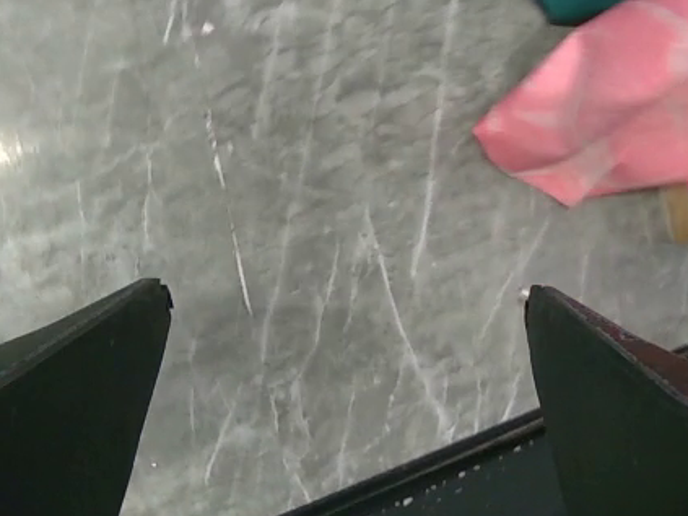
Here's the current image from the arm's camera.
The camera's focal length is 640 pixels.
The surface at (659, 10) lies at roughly 0.289 meters from the camera.
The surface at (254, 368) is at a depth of 0.335 meters.
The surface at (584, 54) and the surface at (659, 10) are 0.046 meters apart.
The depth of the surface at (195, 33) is 0.319 meters.
